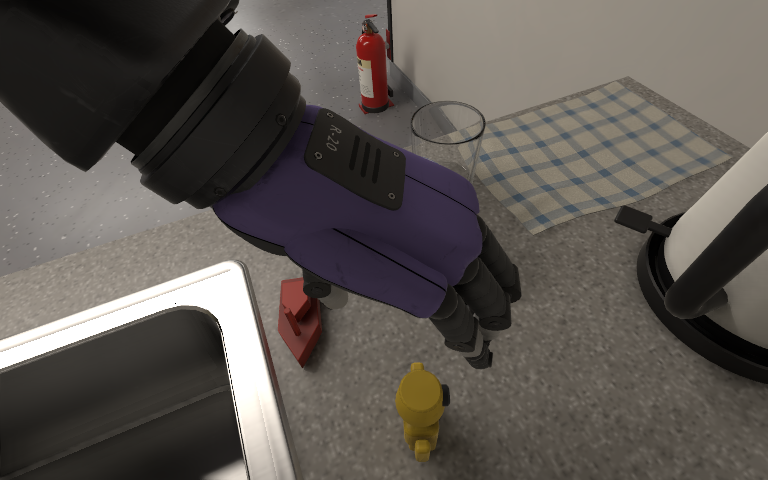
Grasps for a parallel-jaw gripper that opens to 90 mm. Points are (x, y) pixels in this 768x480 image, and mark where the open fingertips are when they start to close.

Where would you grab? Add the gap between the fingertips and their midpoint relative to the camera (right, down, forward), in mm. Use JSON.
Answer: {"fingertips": [[383, 398], [455, 436]], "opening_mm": 54, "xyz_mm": [23, 121, 277]}

